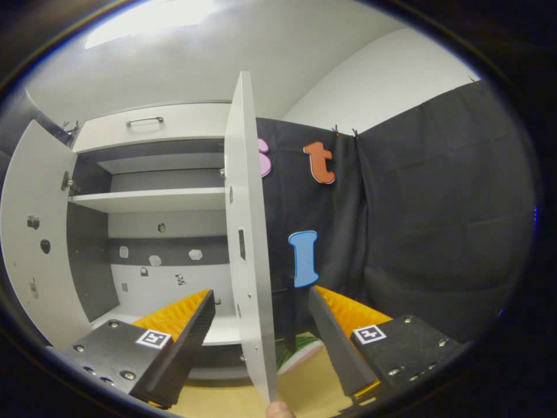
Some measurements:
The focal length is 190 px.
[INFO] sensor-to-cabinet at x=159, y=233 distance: 57.6 cm
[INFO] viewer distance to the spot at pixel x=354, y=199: 97.4 cm
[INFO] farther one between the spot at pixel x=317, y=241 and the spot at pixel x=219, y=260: The spot at pixel x=317, y=241
